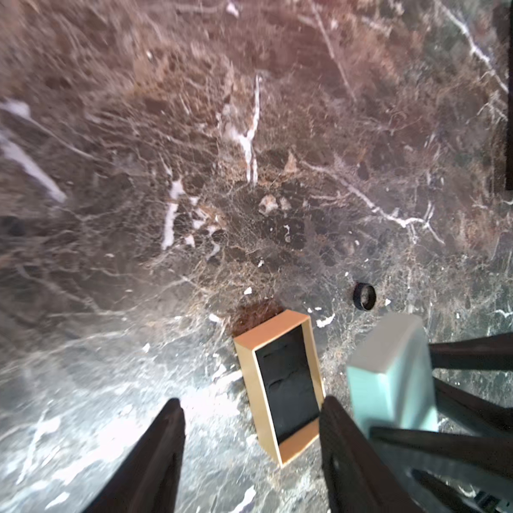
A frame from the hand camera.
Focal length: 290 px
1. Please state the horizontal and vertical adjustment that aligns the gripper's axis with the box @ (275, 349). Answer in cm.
right by 1.7 cm, down by 5.5 cm
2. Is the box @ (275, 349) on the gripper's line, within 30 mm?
no
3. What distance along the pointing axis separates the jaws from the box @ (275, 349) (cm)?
8.1 cm
